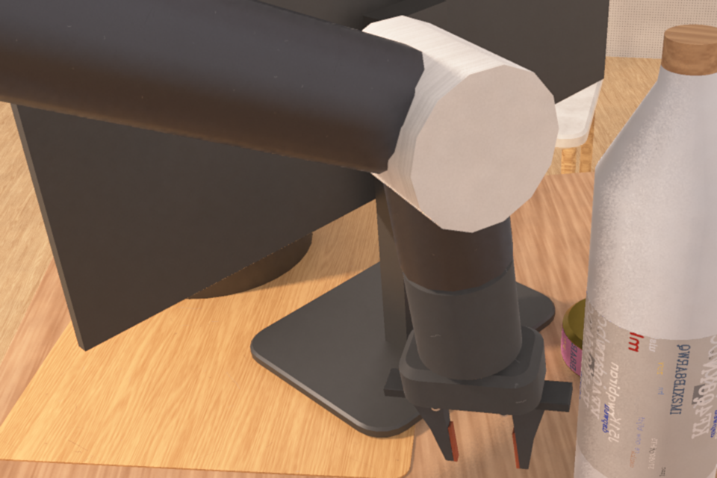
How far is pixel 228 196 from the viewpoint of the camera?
1.946 feet

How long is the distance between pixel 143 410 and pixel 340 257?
25.3 cm

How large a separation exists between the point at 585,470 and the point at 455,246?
273mm

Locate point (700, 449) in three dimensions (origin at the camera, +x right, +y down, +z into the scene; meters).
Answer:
(0.202, 0.124, 0.553)

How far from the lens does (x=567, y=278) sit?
2.745 ft

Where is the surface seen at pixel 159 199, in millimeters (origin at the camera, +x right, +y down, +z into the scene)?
(-119, -23, 556)

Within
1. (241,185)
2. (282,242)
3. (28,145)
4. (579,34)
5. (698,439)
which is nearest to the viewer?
(28,145)

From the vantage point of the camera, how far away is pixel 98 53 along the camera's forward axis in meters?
0.281

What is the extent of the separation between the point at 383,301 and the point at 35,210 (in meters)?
2.133

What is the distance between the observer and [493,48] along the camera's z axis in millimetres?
729

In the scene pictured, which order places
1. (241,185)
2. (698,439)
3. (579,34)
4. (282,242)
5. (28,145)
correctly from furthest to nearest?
(579,34), (282,242), (241,185), (698,439), (28,145)

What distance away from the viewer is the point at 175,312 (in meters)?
0.831

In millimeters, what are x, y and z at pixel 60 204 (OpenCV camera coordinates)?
(-163, -19, 511)

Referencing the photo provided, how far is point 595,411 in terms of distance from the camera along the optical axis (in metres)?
0.565

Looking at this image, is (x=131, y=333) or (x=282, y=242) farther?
(x=131, y=333)

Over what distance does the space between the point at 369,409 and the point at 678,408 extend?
237 mm

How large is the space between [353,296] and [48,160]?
0.368m

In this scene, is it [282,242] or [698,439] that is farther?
[282,242]

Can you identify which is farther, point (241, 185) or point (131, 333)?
point (131, 333)

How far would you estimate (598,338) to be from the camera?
539 mm

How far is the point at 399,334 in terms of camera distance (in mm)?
739

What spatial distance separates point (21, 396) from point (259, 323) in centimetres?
20.1

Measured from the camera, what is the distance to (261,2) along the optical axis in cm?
32.9
